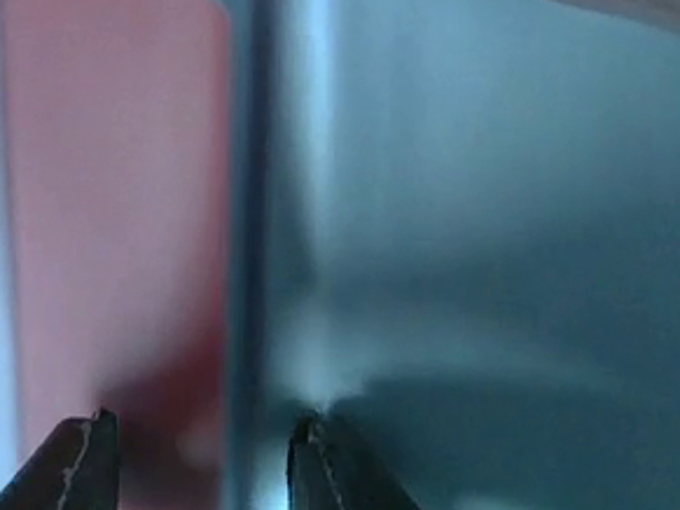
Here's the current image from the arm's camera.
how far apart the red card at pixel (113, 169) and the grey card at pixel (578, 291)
That's roughly 4.2 centimeters.
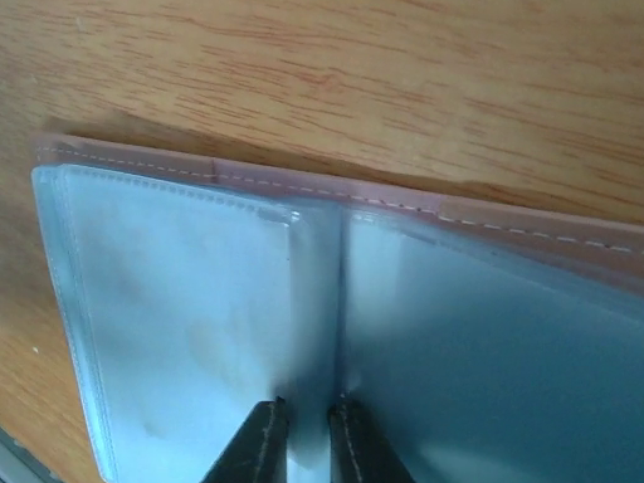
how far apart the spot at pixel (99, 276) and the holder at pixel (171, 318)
That's roughly 2.1 centimeters.
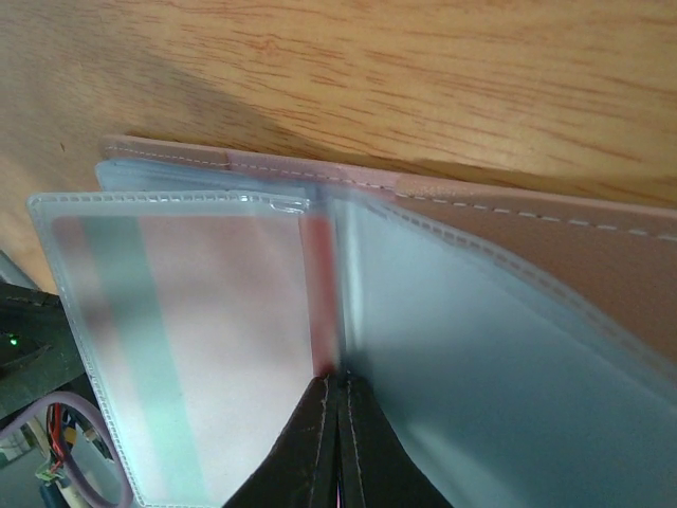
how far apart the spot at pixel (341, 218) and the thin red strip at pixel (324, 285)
That's roughly 1.6 centimeters.
